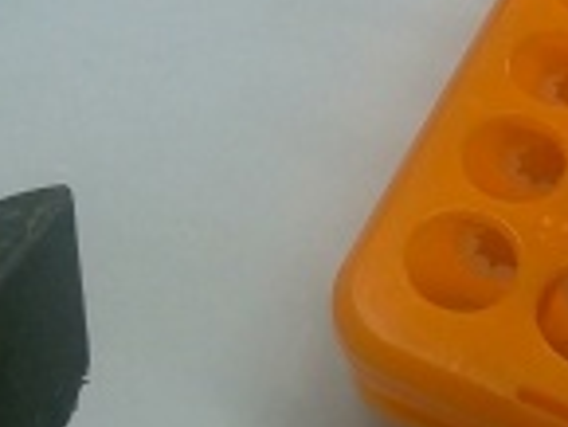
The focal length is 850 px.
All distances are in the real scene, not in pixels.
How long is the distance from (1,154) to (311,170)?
8.2 cm

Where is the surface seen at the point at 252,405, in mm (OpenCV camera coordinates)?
(-6, 41, 180)

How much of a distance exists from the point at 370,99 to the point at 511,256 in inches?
3.64

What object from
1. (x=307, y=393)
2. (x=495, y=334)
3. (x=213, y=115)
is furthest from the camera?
(x=213, y=115)

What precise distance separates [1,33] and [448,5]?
0.128m

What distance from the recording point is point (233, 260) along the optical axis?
0.657 ft

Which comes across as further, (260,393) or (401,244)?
(260,393)

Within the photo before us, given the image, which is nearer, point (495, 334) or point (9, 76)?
point (495, 334)

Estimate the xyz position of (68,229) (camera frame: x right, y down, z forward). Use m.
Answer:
(-0.024, 0.002, 0.097)

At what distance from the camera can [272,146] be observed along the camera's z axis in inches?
8.54

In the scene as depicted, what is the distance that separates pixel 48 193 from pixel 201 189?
0.372ft

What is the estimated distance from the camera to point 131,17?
0.818 ft

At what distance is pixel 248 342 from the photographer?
18.8cm

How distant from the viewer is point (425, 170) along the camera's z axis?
147 millimetres

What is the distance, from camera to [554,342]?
0.129 m

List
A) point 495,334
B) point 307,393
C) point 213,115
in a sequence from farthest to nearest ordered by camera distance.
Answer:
point 213,115, point 307,393, point 495,334

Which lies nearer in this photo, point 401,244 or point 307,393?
point 401,244

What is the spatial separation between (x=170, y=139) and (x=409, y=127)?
61 mm

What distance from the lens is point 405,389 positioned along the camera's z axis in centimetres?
13.3

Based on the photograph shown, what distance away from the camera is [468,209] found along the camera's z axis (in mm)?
141

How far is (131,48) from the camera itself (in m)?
0.243

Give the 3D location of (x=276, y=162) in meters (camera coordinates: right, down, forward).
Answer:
(-0.002, -0.013, 0.214)

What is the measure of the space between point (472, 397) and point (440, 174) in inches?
1.57
